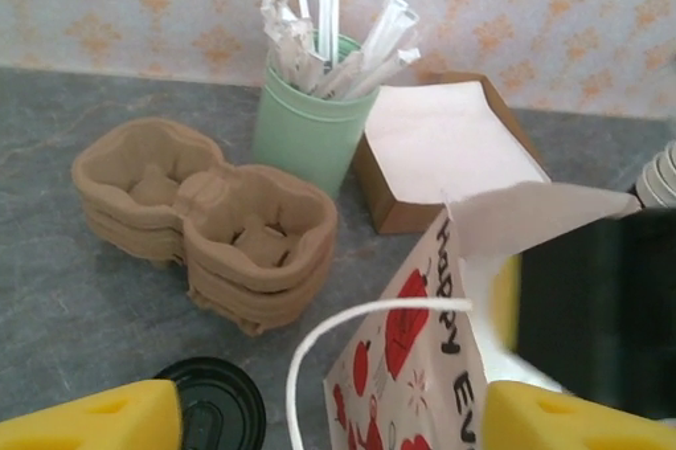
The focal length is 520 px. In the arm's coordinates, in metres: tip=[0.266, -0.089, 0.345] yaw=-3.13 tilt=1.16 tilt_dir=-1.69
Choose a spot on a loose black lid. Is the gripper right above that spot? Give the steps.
Loose black lid: pixel (203, 425)
Spot straight below the gripper: below the image
Error right in the image ~ -0.014 m
Error up in the image ~ 0.082 m
Image right, in the arm's axes = (cos(yaw), sin(yaw)) = (cos(-3.13), sin(-3.13)) = (-1.000, -0.012)
Image up, in the arm's axes = (-sin(yaw), cos(yaw)) = (0.012, -1.000)
Move = error right * image right + error up * image up = -0.014 * (-1.000, -0.012) + 0.082 * (0.012, -1.000) = (0.015, -0.082) m
Target = tip + move = (0.266, -0.089) + (0.015, -0.082) = (0.281, -0.171) m
Length of the move = sqrt(0.015**2 + (-0.082)**2) = 0.083 m
Lined up (within 0.02 m)? 0.083 >= 0.02, so no
